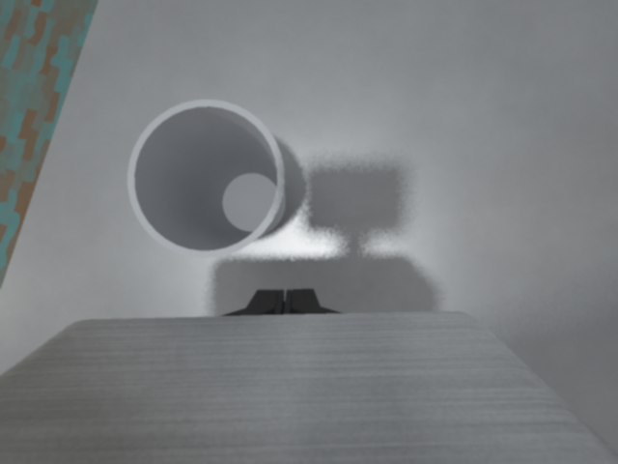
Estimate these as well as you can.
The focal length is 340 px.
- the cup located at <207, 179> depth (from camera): 8.2 inches.
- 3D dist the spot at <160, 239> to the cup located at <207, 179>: 2.9 inches.
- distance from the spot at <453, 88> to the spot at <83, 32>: 52.5 inches.
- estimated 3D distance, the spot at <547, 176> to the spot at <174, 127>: 9.4 inches.
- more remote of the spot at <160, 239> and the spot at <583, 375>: The spot at <583, 375>.
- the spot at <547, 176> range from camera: 9.3 inches.
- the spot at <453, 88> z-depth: 9.5 inches.
